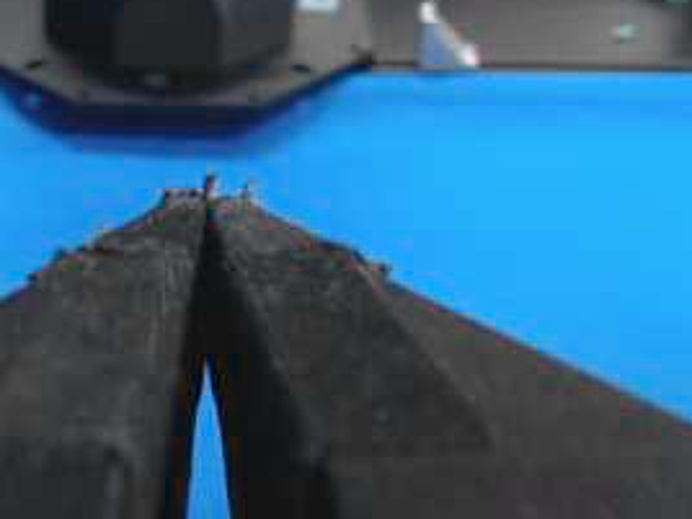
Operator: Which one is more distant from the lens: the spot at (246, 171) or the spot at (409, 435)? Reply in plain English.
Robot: The spot at (246, 171), I'd say.
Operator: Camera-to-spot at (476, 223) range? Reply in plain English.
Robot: About 692 mm.
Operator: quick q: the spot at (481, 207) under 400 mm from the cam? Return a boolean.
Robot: false
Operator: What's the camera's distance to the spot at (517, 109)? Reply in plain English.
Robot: Maybe 778 mm.
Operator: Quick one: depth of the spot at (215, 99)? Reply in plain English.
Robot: Close to 748 mm.
